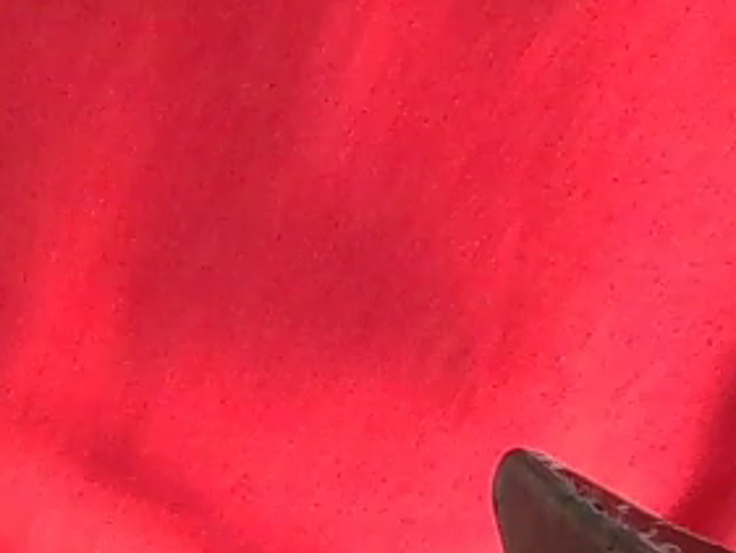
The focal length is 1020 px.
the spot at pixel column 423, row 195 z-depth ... 143 millimeters.
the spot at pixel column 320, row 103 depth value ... 135 millimeters.
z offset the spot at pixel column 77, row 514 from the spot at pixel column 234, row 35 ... 24 millimeters.
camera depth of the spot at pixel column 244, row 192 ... 137 millimeters.
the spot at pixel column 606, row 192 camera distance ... 149 millimeters.
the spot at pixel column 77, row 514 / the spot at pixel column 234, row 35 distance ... 77 millimeters.
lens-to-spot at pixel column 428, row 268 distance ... 148 millimeters.
